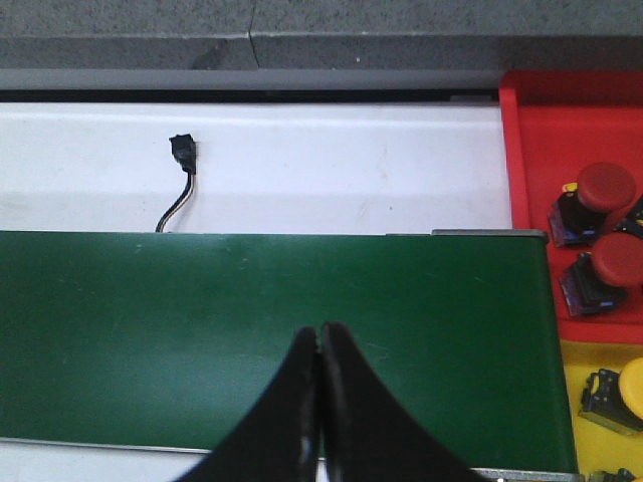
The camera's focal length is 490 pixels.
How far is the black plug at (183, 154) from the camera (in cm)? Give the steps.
True span ≈ 3.8 cm
Edge pixels: (181, 135), (186, 172)
Span in pixels = √((186 - 181)² + (172 - 135)²) = 37 px
Depth = focal length × true span / span in pixels = 490 × 3.8 / 37 = 50.3 cm
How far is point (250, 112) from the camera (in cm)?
50.0
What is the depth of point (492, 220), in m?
0.43
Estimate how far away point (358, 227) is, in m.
0.44
